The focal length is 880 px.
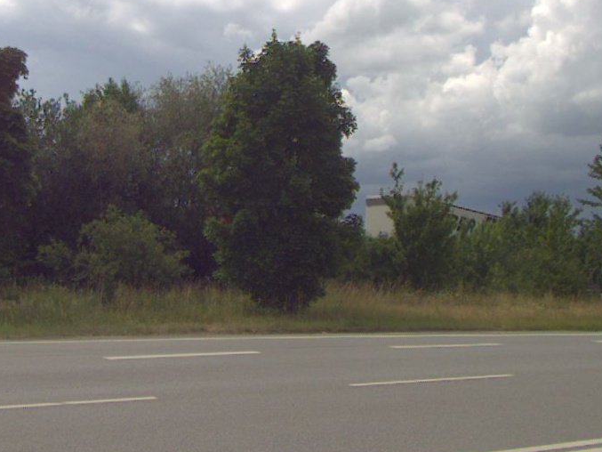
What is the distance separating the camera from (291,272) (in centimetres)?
2686

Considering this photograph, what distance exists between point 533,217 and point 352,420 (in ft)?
127

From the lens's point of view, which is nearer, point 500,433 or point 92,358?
point 500,433

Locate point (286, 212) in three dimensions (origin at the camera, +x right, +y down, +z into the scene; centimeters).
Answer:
(-51, -41, 2694)

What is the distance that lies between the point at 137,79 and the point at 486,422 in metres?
37.2

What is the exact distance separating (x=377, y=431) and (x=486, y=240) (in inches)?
1412

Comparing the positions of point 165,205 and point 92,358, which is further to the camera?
point 165,205

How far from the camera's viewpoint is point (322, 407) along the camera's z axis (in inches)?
350

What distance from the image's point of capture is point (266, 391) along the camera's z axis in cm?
985

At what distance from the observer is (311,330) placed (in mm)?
18640

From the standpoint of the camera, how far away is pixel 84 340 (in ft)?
48.2

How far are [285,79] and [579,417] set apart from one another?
18.7m

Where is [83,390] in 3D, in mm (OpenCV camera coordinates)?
(-2332, 1701, 9159)

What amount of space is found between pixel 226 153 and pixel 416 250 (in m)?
13.9

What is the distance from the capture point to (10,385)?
9.28m

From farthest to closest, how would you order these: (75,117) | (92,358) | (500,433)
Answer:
(75,117)
(92,358)
(500,433)

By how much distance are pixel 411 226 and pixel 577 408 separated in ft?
95.0

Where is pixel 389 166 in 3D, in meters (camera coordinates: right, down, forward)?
(3.50, -2.39, 38.89)

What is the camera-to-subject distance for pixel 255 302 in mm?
26999

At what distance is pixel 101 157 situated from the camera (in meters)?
32.7

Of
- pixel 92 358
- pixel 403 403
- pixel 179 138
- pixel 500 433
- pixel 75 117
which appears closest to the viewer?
pixel 500 433

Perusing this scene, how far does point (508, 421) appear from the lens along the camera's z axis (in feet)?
28.7
